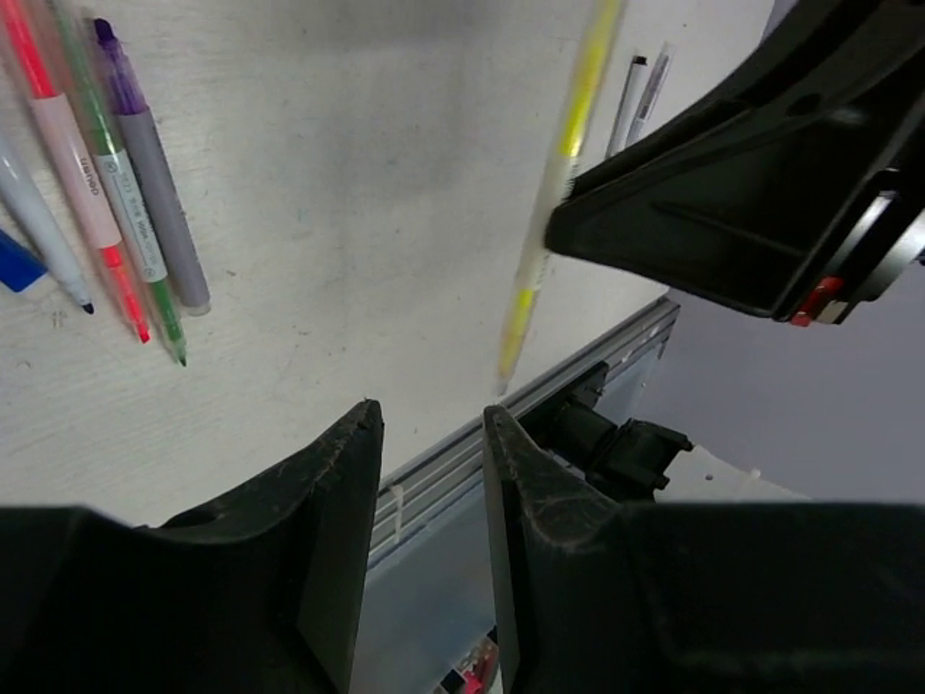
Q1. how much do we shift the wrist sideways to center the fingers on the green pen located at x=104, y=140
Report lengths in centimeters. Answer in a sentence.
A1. To be in line with the green pen located at x=104, y=140, the fingertips should slide 10.4 centimeters left.

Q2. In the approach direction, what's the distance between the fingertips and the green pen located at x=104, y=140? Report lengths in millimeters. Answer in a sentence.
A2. The along-axis distance from the fingertips to the green pen located at x=104, y=140 works out to 80 millimeters.

